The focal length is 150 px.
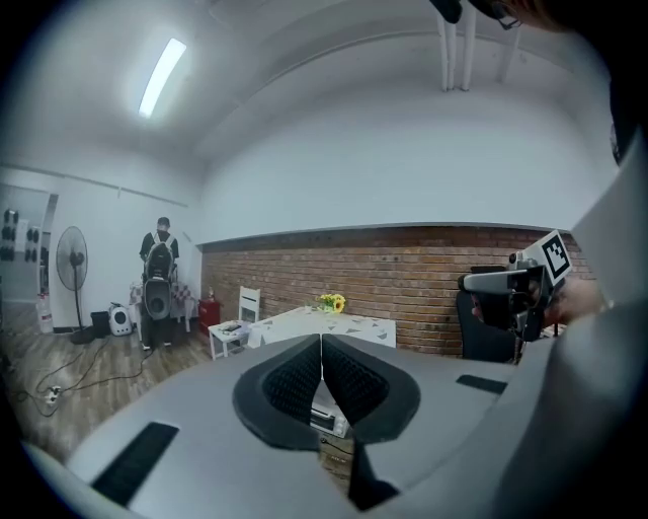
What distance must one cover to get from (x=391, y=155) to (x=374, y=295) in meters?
1.080

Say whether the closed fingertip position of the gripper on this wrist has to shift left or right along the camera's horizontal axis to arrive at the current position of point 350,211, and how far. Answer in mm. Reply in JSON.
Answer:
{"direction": "right", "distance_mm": 211}

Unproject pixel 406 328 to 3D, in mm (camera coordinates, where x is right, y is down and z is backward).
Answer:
(619, 500, -968)

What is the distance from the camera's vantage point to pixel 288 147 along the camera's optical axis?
1444mm

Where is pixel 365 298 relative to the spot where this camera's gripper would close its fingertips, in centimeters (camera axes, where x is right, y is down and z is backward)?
(32.8, 24.2, -101.5)

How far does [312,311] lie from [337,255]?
508mm

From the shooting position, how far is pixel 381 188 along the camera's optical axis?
0.996 metres

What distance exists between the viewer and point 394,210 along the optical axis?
0.950 metres

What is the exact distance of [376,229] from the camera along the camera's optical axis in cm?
113.1

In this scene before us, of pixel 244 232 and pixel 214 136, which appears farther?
pixel 214 136

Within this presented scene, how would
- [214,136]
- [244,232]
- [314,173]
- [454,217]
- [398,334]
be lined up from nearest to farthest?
[454,217] < [398,334] < [314,173] < [244,232] < [214,136]

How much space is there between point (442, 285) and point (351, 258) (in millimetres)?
702

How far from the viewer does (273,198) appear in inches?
56.86

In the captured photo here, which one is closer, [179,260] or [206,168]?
[179,260]

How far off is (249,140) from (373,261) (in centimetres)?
244.5

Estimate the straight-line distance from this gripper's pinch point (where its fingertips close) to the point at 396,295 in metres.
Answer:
1.083

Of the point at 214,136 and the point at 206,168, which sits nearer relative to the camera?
the point at 214,136

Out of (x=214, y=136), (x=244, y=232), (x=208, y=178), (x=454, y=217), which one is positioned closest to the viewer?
(x=454, y=217)

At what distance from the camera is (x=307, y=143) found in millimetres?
1334

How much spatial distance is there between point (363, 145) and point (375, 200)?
531 millimetres

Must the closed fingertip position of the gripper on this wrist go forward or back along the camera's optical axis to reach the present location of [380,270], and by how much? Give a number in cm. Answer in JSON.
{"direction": "forward", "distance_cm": 98.6}

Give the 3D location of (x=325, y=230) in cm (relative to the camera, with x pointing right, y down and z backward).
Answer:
(3.5, -24.5, -124.8)

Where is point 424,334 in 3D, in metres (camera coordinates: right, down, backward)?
(0.741, 0.530, -0.908)

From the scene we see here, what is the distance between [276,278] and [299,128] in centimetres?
170.8

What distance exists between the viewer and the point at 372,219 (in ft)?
3.325

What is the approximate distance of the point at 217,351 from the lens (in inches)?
60.56

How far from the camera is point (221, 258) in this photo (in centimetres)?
205.7
